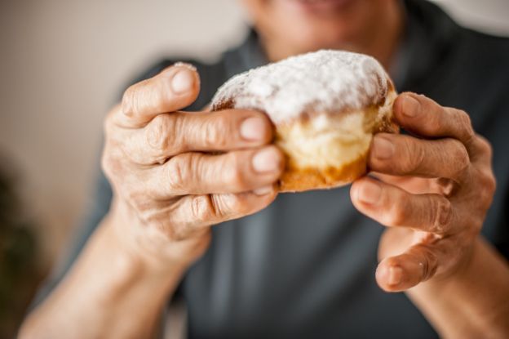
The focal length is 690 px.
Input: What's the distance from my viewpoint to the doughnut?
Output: About 30.8 cm from the camera.
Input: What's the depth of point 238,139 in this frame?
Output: Looks like 29.7 cm.
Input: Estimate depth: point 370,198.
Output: It's about 29.7 cm away.
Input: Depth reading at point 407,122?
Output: Estimated at 30.9 cm.
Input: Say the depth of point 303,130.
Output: 31.0 cm.
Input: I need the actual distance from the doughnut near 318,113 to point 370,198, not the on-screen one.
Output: Just about 4.4 cm.
